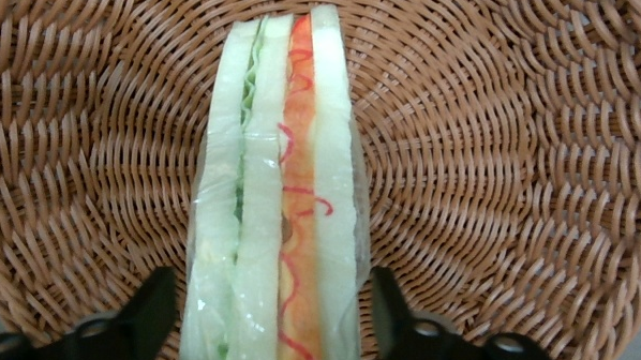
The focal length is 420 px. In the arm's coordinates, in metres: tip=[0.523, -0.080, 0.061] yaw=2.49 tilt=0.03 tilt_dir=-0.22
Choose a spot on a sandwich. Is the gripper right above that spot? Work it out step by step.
Sandwich: at (272, 314)
Going straight down, the gripper lands at: (276, 281)
Error right in the image: about 0.005 m
Error up in the image: about 0.019 m, ignoring height (the point only appears below the landing spot because of the viewpoint)
Image right, in the arm's axes = (cos(yaw), sin(yaw)) = (cos(2.49), sin(2.49)) = (-0.795, 0.606)
Image up, in the arm's axes = (-sin(yaw), cos(yaw)) = (-0.606, -0.795)
Move = error right * image right + error up * image up = 0.005 * (-0.795, 0.606) + 0.019 * (-0.606, -0.795) = (-0.015, -0.012) m
New position = tip + move = (0.523, -0.080) + (-0.015, -0.012) = (0.508, -0.092) m
Distance to move = sqrt((-0.015)^2 + (-0.012)^2) = 0.019 m
Lined up (within 0.02 m)? 0.019 < 0.02, so yes
